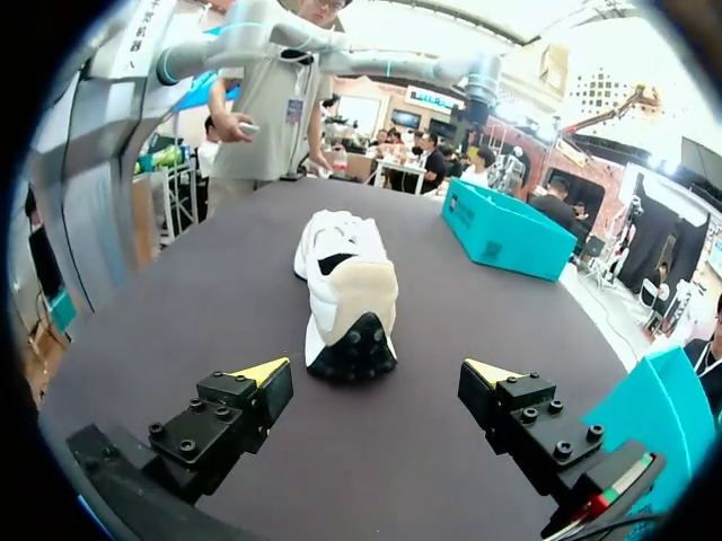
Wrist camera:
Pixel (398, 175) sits 2.703 meters from the camera.
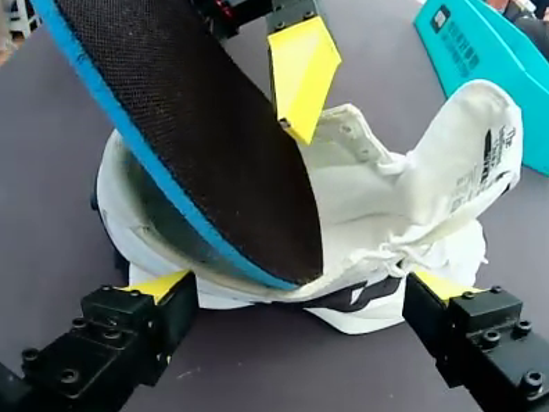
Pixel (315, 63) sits 0.091 meters from the camera.
